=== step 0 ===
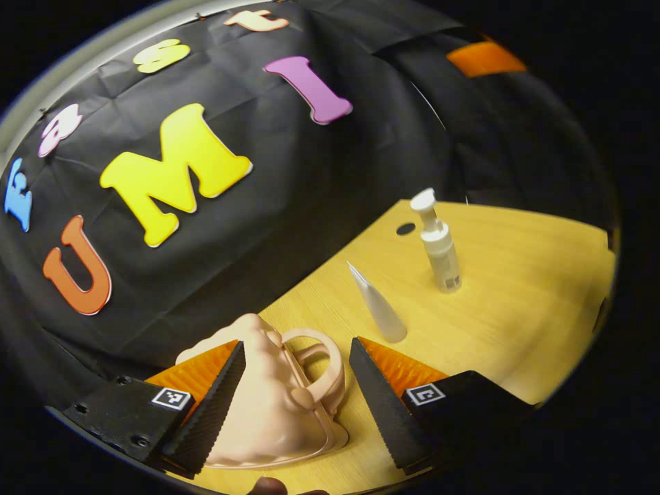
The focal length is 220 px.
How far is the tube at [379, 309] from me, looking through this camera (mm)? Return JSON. {"estimate_mm": 252}
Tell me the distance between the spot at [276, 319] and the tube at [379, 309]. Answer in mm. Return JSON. {"estimate_mm": 341}
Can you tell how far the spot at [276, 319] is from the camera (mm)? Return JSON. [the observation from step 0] {"estimate_mm": 507}
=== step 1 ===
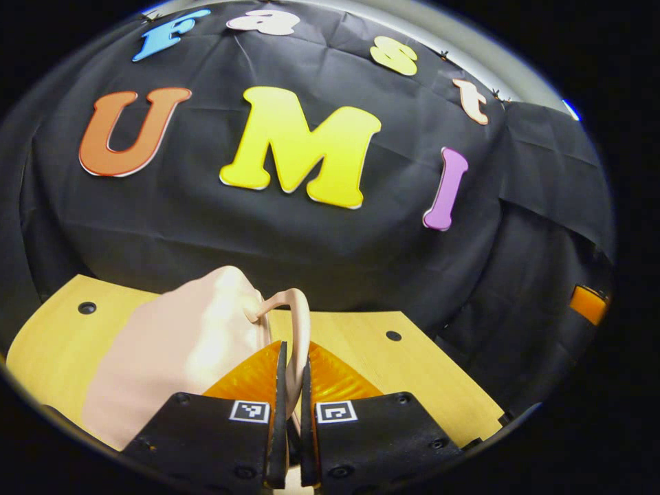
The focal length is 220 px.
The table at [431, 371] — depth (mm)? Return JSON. {"estimate_mm": 461}
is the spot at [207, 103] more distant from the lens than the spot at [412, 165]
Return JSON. {"estimate": false}
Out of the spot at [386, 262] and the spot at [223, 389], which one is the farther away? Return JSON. {"estimate": "spot at [386, 262]"}
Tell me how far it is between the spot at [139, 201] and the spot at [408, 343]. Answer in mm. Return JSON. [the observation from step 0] {"estimate_mm": 663}
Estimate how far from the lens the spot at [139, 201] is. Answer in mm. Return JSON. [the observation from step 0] {"estimate_mm": 382}
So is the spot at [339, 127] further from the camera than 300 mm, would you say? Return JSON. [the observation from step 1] {"estimate": true}
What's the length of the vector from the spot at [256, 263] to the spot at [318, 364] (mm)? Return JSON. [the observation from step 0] {"estimate_mm": 345}
